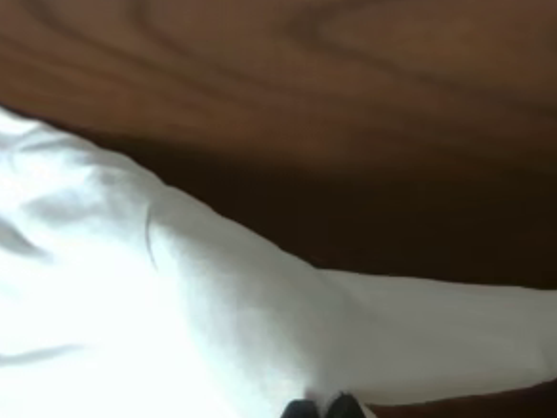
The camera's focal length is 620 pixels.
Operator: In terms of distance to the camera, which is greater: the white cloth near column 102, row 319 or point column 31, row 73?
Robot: point column 31, row 73
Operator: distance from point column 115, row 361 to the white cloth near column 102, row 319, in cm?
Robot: approx. 2.1 centimeters
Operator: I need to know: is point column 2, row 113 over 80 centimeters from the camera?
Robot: no
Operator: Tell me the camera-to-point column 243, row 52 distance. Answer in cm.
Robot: approx. 32.5 centimeters
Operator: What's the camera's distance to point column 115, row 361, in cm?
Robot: approx. 29.1 centimeters
